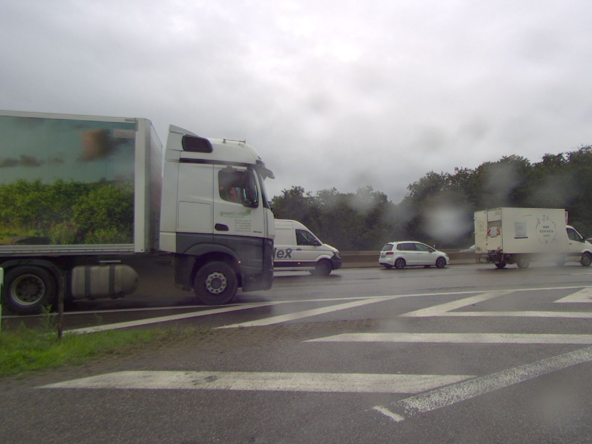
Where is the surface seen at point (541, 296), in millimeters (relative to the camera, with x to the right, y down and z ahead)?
(5470, 1593, 8996)

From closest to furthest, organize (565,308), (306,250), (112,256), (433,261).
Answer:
(565,308), (112,256), (306,250), (433,261)

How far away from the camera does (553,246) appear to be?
2199cm

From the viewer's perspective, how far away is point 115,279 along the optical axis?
30.1ft

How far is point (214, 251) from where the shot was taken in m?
10.1

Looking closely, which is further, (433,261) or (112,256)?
(433,261)

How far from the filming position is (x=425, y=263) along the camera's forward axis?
2435 centimetres

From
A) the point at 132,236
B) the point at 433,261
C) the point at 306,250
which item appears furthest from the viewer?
the point at 433,261

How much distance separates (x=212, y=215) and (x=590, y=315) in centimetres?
767

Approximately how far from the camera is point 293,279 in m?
19.0

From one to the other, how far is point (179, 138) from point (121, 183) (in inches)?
61.3

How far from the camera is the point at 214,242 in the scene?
31.6ft

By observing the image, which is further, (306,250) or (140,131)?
(306,250)

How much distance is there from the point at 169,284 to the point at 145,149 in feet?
9.45

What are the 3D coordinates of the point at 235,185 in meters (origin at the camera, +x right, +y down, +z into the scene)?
(-1.38, -0.80, 9.77)

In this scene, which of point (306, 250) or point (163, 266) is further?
point (306, 250)

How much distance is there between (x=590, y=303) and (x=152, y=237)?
9.04 m

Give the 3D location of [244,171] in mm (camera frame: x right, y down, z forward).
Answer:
(-1186, -1141, 9872)

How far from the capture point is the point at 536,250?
883 inches

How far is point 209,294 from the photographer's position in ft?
31.4

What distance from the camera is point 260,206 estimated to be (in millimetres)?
9938

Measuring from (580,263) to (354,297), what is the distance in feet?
63.6

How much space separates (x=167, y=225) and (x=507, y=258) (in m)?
19.5
